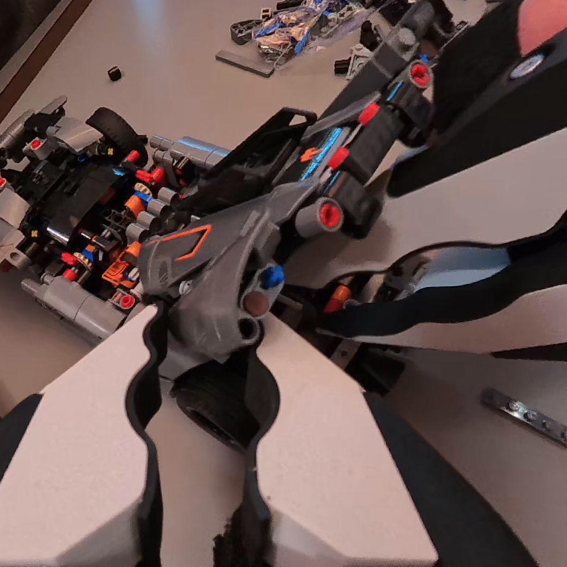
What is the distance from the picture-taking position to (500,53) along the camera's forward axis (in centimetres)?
13.3

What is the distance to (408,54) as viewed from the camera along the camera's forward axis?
142 mm

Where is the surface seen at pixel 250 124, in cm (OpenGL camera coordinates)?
(-2.9, 10.6, -32.5)

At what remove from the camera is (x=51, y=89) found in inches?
13.59

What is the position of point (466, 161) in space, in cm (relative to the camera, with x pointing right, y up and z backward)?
(4.1, 2.7, -12.1)

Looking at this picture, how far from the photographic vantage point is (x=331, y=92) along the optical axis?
0.340 meters

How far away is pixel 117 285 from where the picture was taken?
0.210m

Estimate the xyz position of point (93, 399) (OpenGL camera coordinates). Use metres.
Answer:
(-0.040, -0.024, -0.083)

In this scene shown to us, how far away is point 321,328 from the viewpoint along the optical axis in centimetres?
18.4

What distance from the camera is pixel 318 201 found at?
106 millimetres

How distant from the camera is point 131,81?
0.349 metres

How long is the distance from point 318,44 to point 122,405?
1.134 feet

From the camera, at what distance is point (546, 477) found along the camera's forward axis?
0.683 feet
